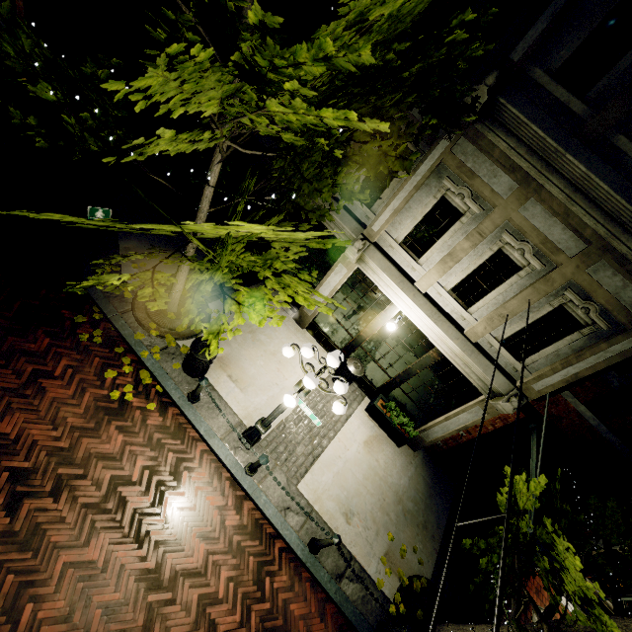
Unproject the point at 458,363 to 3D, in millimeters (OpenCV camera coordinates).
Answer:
(3447, 1157, 7633)

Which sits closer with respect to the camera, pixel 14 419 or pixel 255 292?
pixel 255 292

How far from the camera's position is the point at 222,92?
2.83 m

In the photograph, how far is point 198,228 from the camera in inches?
151

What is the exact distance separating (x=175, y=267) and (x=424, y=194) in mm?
6845

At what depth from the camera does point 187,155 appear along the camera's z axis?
1059cm

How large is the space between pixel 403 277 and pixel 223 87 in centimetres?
571

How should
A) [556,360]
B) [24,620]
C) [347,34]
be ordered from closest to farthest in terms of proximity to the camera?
[347,34] → [24,620] → [556,360]

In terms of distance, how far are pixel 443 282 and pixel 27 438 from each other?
8.63m

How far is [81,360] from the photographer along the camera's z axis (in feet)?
21.3

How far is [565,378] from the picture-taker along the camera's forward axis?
21.5ft

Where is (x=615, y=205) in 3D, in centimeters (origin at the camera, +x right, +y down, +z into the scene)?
(484, -178, 510)

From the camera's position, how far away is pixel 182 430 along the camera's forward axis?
21.9 feet

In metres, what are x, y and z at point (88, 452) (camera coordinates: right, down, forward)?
(-4.08, 2.45, 5.66)

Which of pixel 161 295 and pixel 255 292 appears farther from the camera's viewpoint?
pixel 255 292

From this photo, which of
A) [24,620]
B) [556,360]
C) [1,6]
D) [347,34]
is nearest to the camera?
[347,34]

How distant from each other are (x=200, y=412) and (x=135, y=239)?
210 inches

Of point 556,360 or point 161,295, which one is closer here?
point 161,295

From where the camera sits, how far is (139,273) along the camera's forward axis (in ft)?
13.6

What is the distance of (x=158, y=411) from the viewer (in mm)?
6664

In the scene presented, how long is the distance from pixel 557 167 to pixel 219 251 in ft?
18.9

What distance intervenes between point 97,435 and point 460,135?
29.1 feet

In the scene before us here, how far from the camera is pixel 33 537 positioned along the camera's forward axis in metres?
4.73
